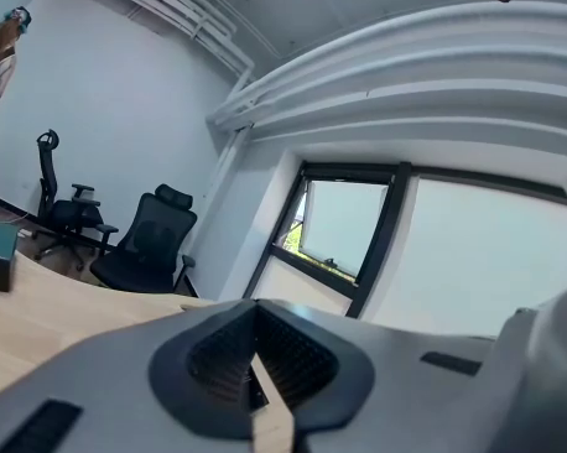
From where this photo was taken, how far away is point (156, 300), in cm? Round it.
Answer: It's about 40 centimetres away.
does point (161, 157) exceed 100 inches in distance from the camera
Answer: no
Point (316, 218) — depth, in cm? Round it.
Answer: About 175 centimetres from the camera.
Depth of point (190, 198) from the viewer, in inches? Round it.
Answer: Maybe 59 inches.
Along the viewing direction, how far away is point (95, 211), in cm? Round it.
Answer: I'd estimate 126 centimetres.
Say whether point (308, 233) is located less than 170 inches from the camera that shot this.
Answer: yes
